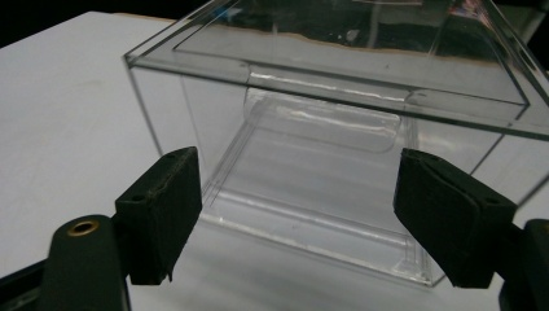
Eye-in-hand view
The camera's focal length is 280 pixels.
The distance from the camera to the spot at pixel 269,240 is 18.0 cm.
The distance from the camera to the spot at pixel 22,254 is 17.2 cm.
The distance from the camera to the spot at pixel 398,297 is 15.5 cm.
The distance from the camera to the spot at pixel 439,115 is 8.8 cm.
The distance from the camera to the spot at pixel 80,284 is 4.8 cm.
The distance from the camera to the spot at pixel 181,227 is 8.2 cm.
